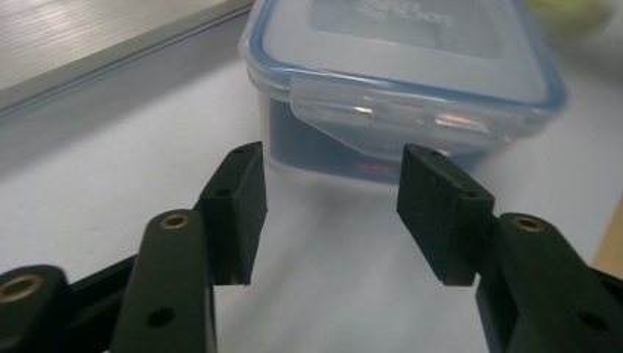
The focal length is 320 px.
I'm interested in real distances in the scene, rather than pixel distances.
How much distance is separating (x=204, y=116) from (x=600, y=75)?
30.7cm

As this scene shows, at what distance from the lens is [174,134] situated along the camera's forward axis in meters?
0.175

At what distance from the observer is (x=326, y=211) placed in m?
0.159

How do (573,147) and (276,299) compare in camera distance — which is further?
(573,147)

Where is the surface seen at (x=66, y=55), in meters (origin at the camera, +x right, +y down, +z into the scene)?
(-0.140, -0.070, 0.181)

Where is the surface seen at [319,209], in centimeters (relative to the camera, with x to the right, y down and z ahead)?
(0.4, 1.6, 15.9)

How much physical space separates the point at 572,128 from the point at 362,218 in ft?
0.564

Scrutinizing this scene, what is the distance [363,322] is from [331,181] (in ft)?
0.229

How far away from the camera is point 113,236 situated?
0.459ft

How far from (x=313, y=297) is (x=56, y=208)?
0.123 m

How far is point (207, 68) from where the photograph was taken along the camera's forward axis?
0.684ft

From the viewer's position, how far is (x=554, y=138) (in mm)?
208

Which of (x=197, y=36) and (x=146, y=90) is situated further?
(x=197, y=36)

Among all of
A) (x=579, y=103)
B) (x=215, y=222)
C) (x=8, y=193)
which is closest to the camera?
(x=215, y=222)

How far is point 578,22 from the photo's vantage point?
300mm

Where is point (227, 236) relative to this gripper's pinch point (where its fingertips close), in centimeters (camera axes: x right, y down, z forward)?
(-3.1, 1.3, -3.3)

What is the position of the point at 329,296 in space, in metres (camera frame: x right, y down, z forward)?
(0.008, 0.051, 0.136)

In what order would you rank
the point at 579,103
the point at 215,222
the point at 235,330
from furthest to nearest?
the point at 579,103, the point at 235,330, the point at 215,222

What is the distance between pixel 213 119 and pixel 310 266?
0.101 meters

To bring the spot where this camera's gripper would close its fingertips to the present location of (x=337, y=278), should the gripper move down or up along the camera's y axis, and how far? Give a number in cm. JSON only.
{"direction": "down", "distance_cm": 4.3}

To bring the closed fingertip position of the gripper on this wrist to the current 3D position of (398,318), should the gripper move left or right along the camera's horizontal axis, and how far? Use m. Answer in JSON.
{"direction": "right", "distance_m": 0.027}

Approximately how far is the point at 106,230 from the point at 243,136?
0.264 ft

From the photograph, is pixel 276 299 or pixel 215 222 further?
pixel 276 299

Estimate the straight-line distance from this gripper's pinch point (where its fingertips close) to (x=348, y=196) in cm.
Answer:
5.5

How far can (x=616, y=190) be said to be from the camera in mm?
189

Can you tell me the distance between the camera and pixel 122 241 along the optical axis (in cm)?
13.9

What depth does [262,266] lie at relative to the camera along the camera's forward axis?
5.50 inches
